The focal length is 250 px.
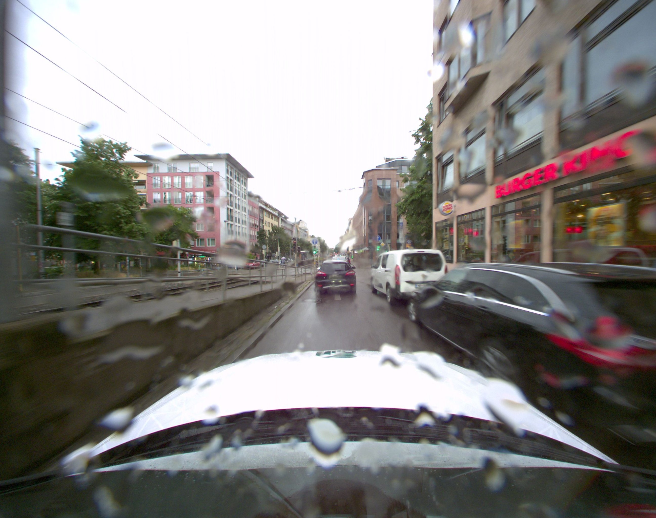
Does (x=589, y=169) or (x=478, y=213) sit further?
(x=478, y=213)

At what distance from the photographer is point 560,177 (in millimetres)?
6055

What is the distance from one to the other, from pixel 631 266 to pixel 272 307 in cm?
683

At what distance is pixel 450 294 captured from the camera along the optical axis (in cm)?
375

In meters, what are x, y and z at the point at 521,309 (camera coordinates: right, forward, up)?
(1.87, 2.42, -0.51)

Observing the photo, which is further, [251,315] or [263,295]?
[263,295]

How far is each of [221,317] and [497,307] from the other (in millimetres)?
4182

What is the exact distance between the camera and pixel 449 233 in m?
12.3

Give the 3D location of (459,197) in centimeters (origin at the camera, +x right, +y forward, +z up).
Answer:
(570, 1098, 265)

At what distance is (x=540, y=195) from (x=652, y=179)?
2.40 metres

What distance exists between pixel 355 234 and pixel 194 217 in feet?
149

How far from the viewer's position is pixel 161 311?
10.6 ft

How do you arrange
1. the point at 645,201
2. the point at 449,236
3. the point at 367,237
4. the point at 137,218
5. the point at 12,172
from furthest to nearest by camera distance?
the point at 367,237 > the point at 137,218 > the point at 449,236 > the point at 645,201 > the point at 12,172

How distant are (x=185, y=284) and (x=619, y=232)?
1985 cm

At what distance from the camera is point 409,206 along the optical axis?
27.0m

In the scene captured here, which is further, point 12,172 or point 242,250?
point 242,250

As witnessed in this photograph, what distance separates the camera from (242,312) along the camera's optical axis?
5.30m

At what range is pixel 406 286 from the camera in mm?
7498

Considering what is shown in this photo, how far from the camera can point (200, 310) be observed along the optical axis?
147 inches

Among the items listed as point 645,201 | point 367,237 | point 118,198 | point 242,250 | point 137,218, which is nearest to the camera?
point 645,201

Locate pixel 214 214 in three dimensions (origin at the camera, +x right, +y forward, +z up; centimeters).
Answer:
(-2196, 4574, 802)

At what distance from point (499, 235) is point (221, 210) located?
4637 centimetres

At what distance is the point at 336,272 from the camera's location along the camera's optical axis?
10.2 m
